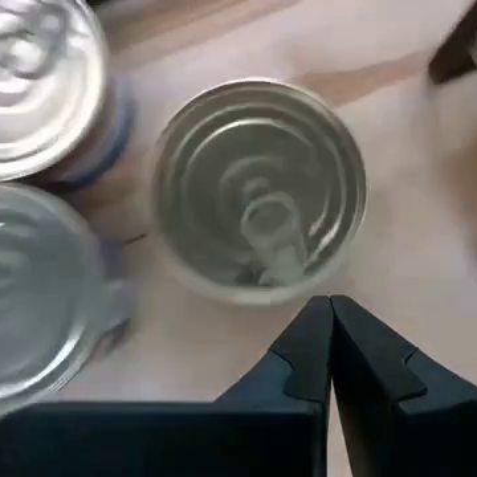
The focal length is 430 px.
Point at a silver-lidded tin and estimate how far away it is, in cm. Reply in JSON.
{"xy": [260, 188], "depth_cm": 16.0}
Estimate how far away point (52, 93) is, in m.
0.16
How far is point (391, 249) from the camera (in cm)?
20.1
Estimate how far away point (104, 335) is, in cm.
16.6
